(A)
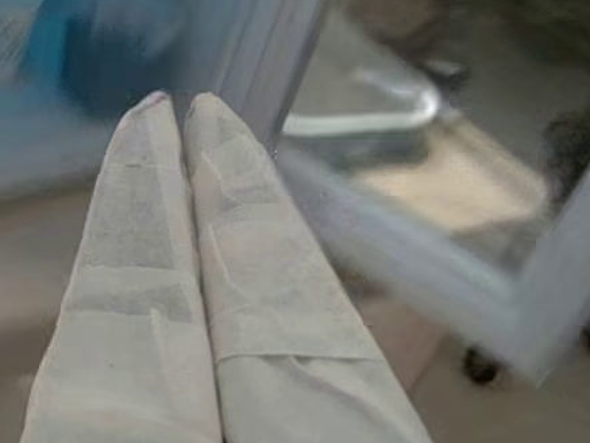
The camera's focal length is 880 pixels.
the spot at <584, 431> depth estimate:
2390 mm
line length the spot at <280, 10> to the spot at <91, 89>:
188 mm
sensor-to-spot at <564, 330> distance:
780 mm
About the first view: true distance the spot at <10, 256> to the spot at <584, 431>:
1972 mm
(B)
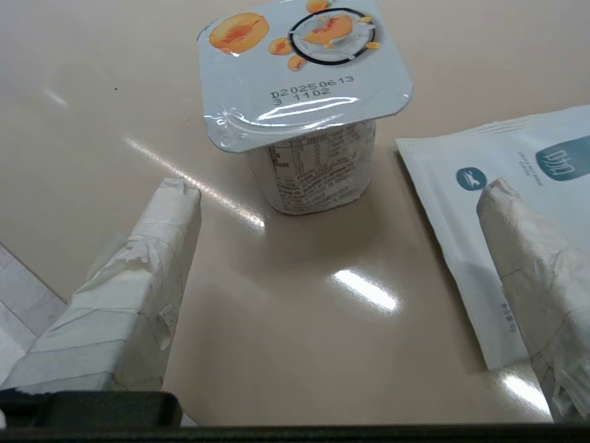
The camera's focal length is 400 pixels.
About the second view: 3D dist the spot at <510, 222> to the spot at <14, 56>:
294 mm
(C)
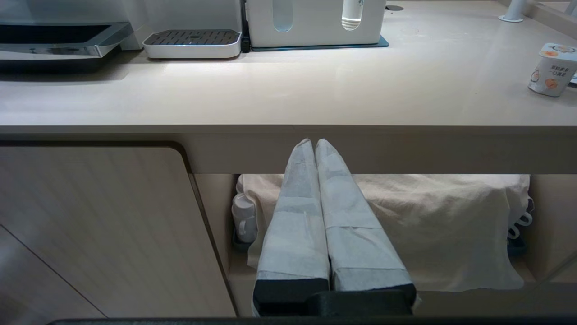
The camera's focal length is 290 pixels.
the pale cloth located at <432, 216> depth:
721 mm
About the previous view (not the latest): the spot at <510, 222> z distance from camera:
96 mm
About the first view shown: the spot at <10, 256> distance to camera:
719 mm
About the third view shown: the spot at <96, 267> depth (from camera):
700 mm
